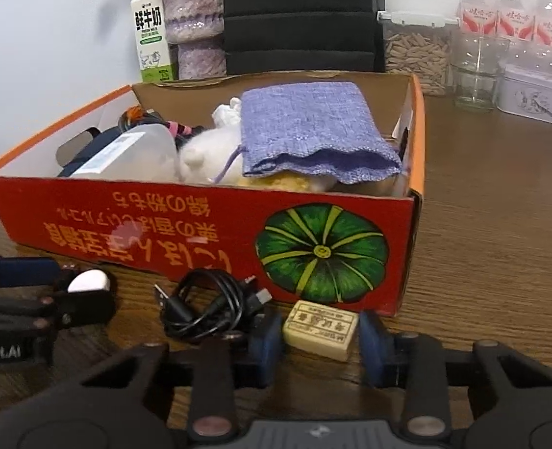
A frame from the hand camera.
Input: What is the distance between the camera and pixel column 411, row 315?
Output: Approx. 6.8 inches
Input: What is the distance between the camera and pixel column 184, row 294?
Output: Approx. 7.4 inches
Input: What is the distance between the camera and pixel column 544, row 248?
Output: Approx. 7.8 inches
Input: What is the distance between the camera and pixel column 142, row 118?
Output: Approx. 12.1 inches
Input: What is the distance between the camera and pixel column 331, row 220?
Output: Approx. 5.7 inches
Input: What is the distance between the camera and pixel column 539, row 167?
Output: Approx. 11.5 inches
Input: please estimate depth for pixel column 338, row 109
Output: Approx. 10.1 inches
Input: what's the real distance pixel column 331, row 220 to pixel column 411, row 315
Output: Approx. 2.8 inches
